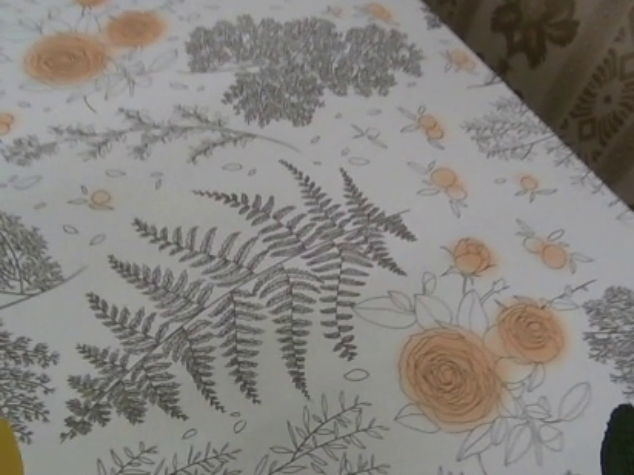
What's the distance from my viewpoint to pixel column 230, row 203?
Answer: approx. 26.2 cm
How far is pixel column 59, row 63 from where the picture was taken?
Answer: approx. 29.6 cm
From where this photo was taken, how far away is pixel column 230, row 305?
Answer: approx. 23.3 cm
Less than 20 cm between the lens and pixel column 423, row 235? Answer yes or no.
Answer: no
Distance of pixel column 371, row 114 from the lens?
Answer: approx. 30.6 cm
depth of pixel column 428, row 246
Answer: approx. 26.3 cm
